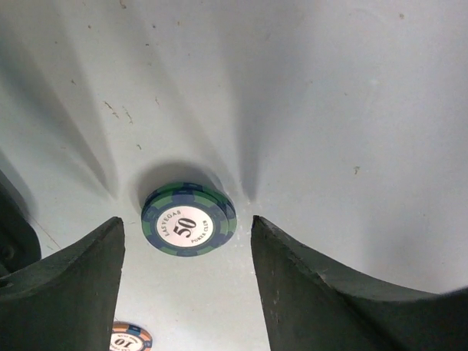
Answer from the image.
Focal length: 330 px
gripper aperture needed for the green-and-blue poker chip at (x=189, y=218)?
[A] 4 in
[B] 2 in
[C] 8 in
B
